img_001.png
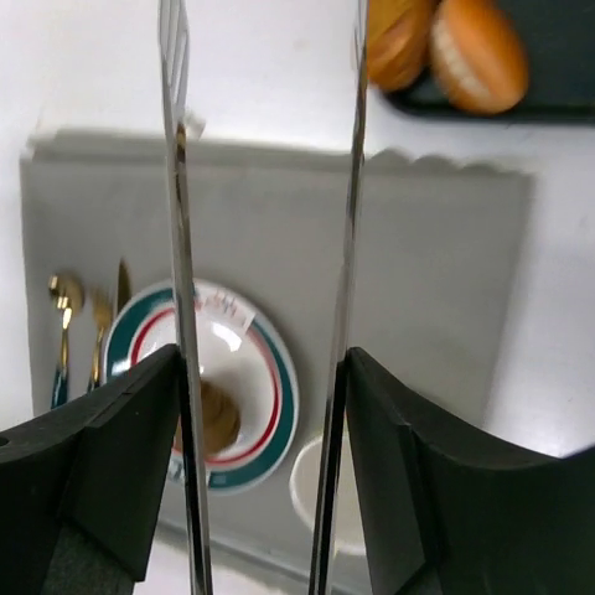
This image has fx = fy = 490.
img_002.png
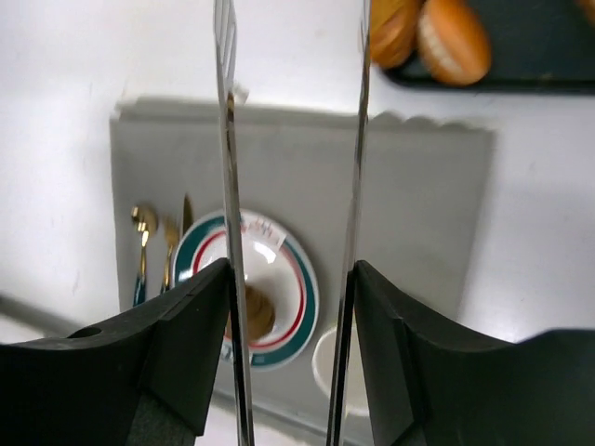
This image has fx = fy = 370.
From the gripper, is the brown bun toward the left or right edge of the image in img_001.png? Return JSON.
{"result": "right"}
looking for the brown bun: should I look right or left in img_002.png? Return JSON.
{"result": "right"}
